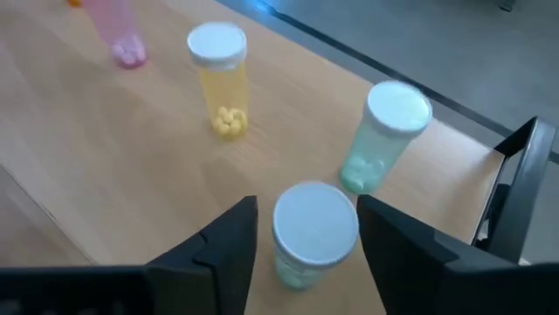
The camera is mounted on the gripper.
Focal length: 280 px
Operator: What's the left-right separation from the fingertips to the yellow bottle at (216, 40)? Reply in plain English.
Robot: Lining my fingers up with the yellow bottle at (216, 40) takes a sideways move of 4.1 cm left.
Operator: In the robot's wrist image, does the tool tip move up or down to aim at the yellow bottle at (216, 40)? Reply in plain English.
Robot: Aiming the end effector at the yellow bottle at (216, 40) requires, in the camera image, a move up.
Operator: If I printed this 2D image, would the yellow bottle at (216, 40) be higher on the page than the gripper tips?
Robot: Yes.
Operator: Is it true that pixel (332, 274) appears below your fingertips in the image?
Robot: Yes.
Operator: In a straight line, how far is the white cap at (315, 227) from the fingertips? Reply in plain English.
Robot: From the fingertips, the distance to the white cap at (315, 227) comes to 2.6 cm.
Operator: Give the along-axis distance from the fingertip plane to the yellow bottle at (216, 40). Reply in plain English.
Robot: Moving straight along its axis, the tool tip reaches the level of the yellow bottle at (216, 40) after 4.0 cm.
